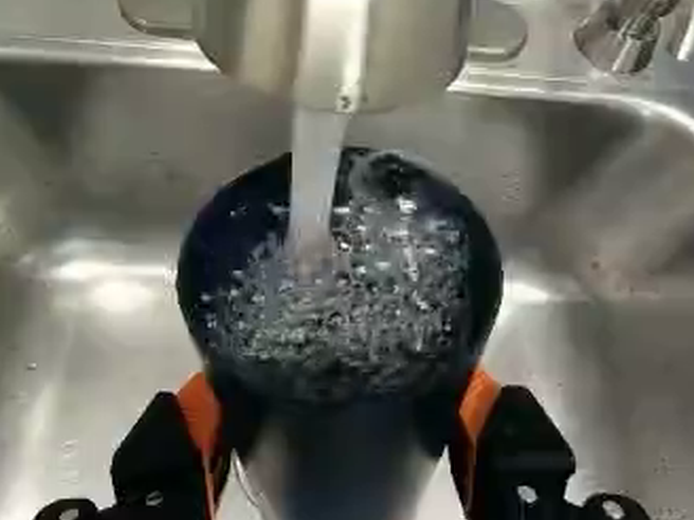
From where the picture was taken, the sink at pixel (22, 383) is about 15.3 in away.
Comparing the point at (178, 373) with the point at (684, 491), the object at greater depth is the point at (178, 373).
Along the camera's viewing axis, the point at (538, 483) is 4.9 in out.
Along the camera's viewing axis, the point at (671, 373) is 14.6 in out.
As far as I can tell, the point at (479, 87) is 12.9 in from the camera.
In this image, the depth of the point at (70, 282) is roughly 16.9 in.
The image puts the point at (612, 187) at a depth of 14.9 in.
